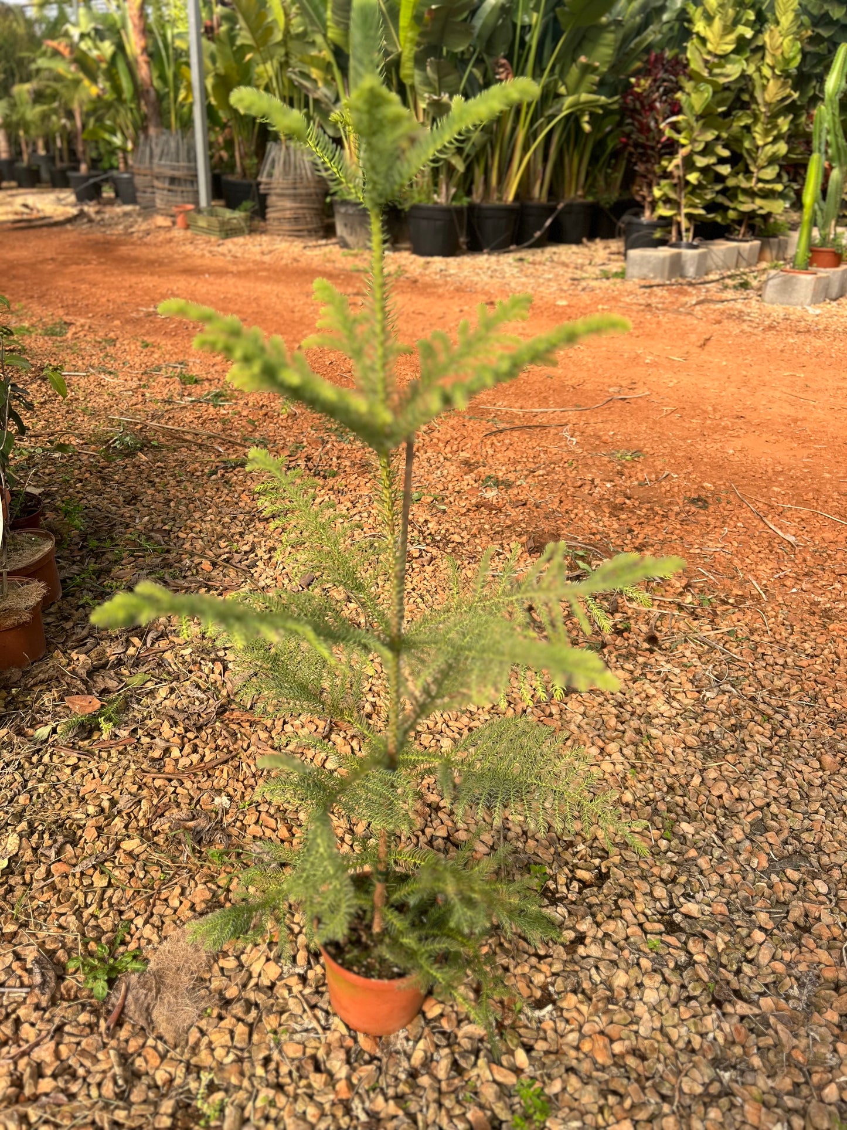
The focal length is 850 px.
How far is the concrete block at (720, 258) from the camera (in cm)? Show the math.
Edge pixels: (702, 245), (737, 245)
Real span ~ 28.1 cm
Apparent span = 737 - 702 = 35 px
Distance from the camera = focal length * real span / apparent span = 850 * 28.1 / 35 = 682.4 cm
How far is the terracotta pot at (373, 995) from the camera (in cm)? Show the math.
Edge pixels: (325, 967), (424, 999)
Real span ~ 17.4 cm
Apparent span = sqrt((424 - 325)**2 + (999 - 967)**2) = 104 px
Distance from the camera = focal length * real span / apparent span = 850 * 17.4 / 104 = 142.2 cm
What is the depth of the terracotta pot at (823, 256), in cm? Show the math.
Edge pixels: (809, 256), (841, 259)
Real span ~ 22.5 cm
Apparent span = sqrt((841 - 809)**2 + (259 - 256)**2) = 32 px
Distance from the camera = focal length * real span / apparent span = 850 * 22.5 / 32 = 597.7 cm
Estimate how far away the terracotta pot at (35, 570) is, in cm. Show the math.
Edge pixels: (32, 529), (44, 608)
Real span ~ 22.9 cm
Apparent span = sqrt((44 - 32)**2 + (608 - 529)**2) = 80 px
Distance from the camera = focal length * real span / apparent span = 850 * 22.9 / 80 = 243.3 cm
